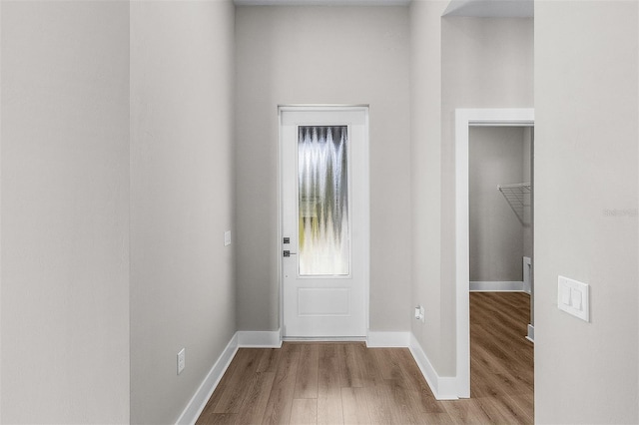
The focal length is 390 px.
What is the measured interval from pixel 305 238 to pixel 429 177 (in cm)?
133

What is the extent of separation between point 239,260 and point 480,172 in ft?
12.6

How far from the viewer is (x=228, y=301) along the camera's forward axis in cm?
317

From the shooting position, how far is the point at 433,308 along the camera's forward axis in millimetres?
2717

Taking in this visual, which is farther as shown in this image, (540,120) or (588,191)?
(540,120)

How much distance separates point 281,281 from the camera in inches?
141

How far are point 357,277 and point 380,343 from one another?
24.0 inches

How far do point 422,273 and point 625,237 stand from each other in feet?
6.78

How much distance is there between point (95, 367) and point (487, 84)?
2629 millimetres

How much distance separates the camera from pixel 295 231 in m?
3.59

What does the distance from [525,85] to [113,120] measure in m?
2.53

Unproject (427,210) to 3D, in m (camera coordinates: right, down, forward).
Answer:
(0.80, -0.02, 2.86)

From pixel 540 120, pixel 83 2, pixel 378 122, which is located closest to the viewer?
pixel 83 2

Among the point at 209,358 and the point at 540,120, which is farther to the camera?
the point at 209,358

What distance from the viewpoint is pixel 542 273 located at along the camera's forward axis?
138 centimetres

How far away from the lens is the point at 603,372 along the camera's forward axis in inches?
42.0

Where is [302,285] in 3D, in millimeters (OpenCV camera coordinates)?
(-162, 681, 3607)

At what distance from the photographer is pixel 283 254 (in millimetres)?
3582

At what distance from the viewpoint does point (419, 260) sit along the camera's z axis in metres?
3.12

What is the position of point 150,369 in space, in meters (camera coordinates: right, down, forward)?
(-0.75, 0.70, 1.73)

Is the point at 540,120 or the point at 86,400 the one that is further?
the point at 540,120

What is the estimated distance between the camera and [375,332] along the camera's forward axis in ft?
11.3

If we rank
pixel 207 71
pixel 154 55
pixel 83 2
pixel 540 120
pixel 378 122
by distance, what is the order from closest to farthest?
pixel 83 2, pixel 540 120, pixel 154 55, pixel 207 71, pixel 378 122
